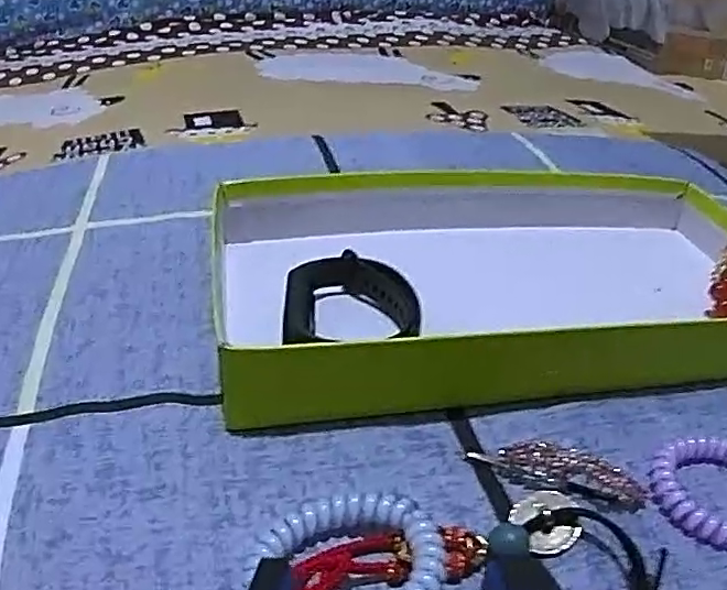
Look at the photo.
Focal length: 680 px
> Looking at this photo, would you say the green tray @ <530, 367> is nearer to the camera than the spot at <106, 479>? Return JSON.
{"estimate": false}
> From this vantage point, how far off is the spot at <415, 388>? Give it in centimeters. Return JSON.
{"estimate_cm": 23.0}
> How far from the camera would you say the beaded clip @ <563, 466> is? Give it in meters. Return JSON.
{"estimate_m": 0.204}
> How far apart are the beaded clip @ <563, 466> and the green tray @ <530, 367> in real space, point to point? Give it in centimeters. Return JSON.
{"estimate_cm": 4.2}
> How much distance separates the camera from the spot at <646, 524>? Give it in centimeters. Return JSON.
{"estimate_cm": 19.4}
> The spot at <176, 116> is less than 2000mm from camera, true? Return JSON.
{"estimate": true}
